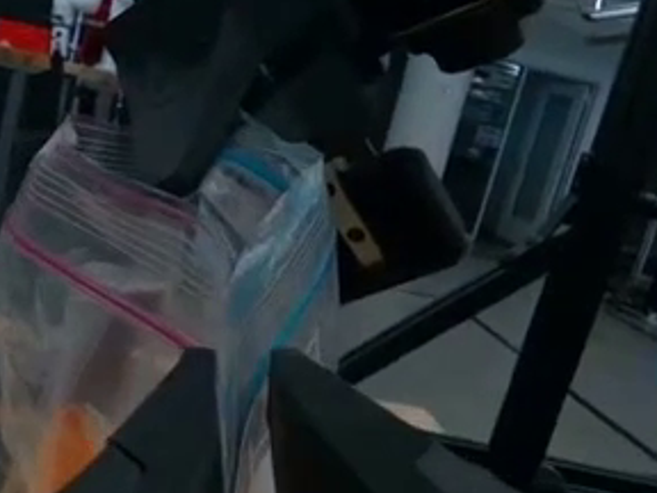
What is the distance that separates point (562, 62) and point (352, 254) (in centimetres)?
554.0

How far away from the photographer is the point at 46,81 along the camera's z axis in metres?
2.73

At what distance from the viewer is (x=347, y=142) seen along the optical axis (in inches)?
9.06

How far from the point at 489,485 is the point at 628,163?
592 mm

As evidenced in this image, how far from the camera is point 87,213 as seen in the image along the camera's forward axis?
0.16 m

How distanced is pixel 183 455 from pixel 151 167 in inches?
4.16

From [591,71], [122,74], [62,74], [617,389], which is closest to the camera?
[122,74]

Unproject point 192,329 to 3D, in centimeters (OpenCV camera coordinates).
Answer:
(-2.6, 1.6, 14.0)

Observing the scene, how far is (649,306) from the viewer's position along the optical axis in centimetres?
557.5

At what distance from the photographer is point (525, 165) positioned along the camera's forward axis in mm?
5474

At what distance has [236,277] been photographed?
14.3cm

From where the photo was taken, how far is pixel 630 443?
3368mm

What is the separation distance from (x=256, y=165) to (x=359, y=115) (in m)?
0.07

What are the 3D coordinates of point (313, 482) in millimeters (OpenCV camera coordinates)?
(-2, 27, 84)

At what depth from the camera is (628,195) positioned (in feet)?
2.04

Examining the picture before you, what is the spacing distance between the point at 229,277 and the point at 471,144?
5361 mm

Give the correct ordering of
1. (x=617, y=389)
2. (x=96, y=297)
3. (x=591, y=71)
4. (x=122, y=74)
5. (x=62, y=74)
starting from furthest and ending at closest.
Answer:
(x=591, y=71), (x=617, y=389), (x=62, y=74), (x=122, y=74), (x=96, y=297)

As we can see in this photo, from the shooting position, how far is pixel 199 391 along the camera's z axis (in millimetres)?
88

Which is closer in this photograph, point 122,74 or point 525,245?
point 122,74

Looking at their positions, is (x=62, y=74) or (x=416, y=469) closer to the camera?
(x=416, y=469)

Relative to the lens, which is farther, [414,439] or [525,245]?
[525,245]

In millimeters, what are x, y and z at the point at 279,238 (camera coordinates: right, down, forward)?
(-11, -2, 153)

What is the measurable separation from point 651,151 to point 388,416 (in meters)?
0.59
